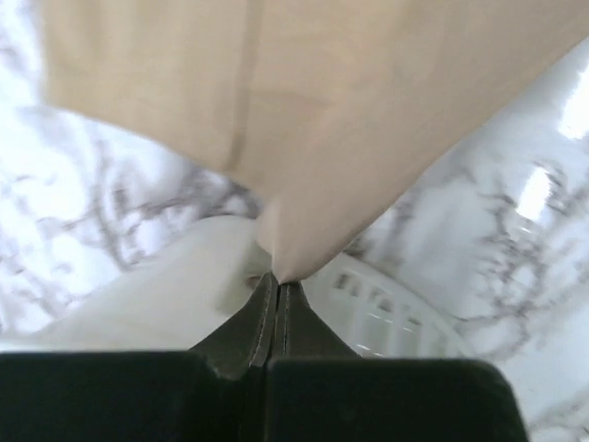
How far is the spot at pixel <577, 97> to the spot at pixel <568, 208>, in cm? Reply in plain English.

Estimated: 5.9 cm.

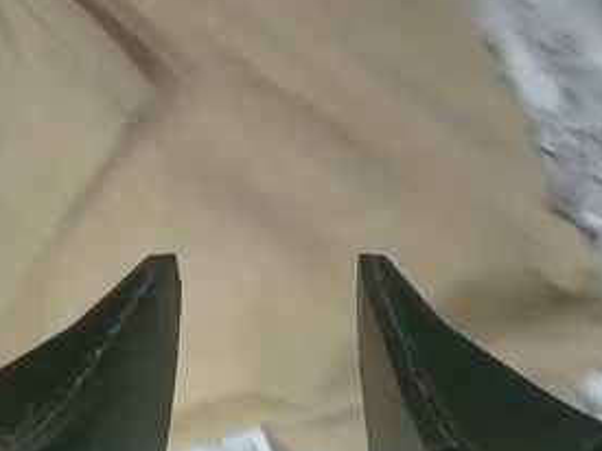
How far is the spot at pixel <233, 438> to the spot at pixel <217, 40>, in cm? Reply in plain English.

Estimated: 13.0 cm.

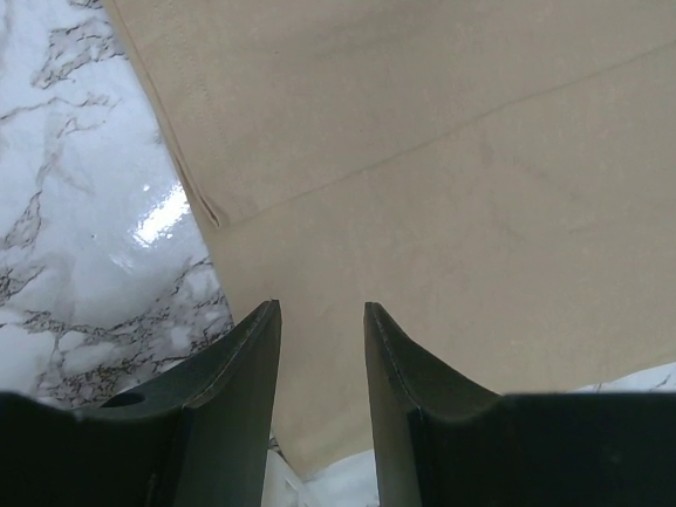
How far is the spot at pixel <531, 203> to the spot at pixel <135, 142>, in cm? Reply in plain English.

Estimated: 21.2 cm.

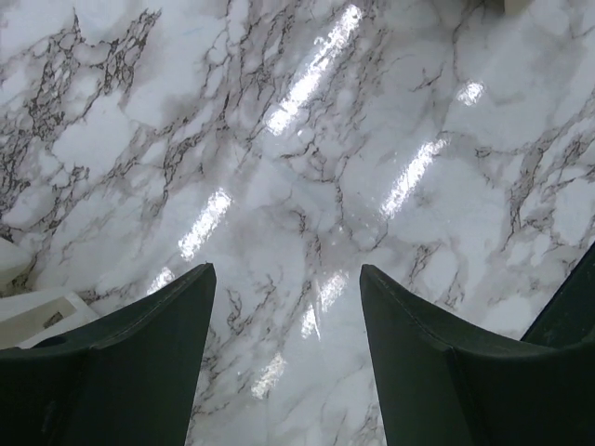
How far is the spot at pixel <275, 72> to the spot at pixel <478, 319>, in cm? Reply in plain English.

Estimated: 25.0 cm.

